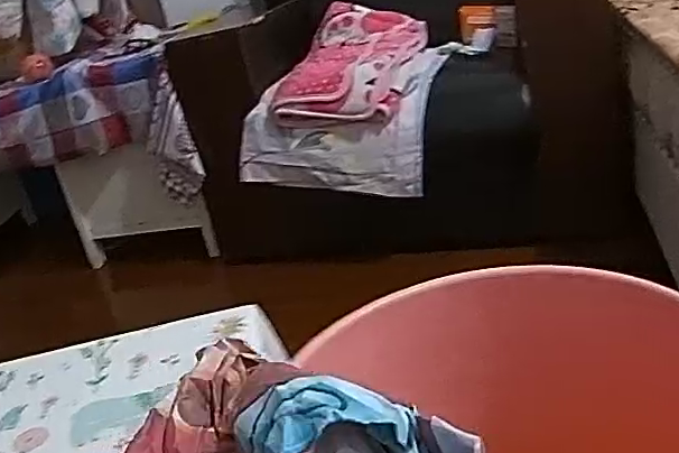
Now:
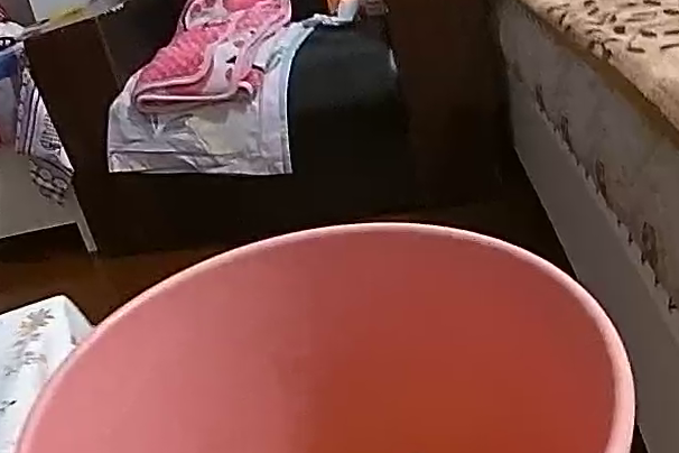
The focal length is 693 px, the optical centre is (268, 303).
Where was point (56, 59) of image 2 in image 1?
[194, 66]
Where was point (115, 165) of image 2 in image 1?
[248, 175]
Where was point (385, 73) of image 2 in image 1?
[519, 106]
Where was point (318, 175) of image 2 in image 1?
[445, 200]
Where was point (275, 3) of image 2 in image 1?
[411, 28]
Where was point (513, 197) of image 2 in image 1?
[635, 238]
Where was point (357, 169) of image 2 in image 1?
[485, 199]
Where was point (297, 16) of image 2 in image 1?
[432, 42]
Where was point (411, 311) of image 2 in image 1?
[590, 348]
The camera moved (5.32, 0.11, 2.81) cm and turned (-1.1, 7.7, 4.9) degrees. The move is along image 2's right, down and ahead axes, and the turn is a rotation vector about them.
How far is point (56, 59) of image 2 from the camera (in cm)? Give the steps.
Same point in image 1: (194, 66)
Lens distortion: too large to triangulate
Depth by eye ≈ 130.2 cm
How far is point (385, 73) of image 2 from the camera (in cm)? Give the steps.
Same point in image 1: (519, 106)
Lens distortion: too large to triangulate
Depth by eye ≈ 122.0 cm
